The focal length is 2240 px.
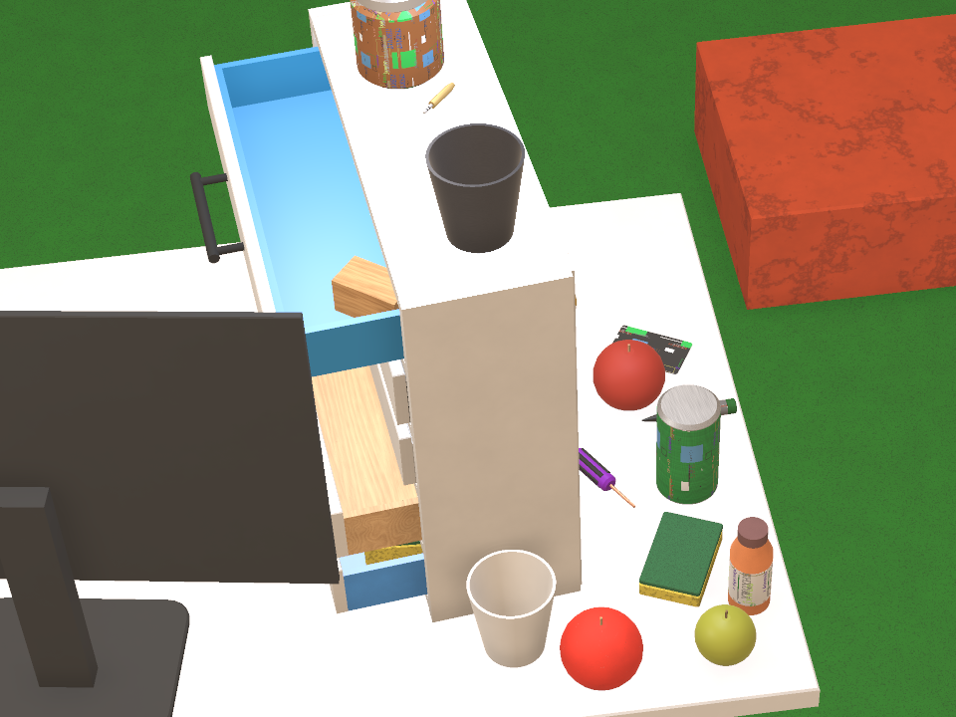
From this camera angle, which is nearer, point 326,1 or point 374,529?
point 374,529

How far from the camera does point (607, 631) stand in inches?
85.43

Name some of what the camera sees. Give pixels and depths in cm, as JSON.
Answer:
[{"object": "screwdriver", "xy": [598, 473], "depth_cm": 239.2}, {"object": "cup", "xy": [477, 184], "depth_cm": 195.5}]

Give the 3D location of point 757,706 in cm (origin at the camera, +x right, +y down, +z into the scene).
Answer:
(27.5, 34.3, 220.9)

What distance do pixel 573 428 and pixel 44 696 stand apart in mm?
595

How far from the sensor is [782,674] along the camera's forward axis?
2.216 m

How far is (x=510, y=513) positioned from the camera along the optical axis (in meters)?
2.196

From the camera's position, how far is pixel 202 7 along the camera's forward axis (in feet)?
14.592

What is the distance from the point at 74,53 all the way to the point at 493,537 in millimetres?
2416

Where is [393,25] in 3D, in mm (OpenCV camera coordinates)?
(-80, -318, 2141)

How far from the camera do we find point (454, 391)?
2.062m

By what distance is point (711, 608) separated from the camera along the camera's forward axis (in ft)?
7.272

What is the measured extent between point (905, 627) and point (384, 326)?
4.888 feet

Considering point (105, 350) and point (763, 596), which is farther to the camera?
point (763, 596)

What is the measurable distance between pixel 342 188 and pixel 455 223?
0.257 metres

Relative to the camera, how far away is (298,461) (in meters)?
2.019

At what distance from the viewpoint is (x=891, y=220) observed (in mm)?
3646

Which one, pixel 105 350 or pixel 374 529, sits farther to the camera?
pixel 374 529
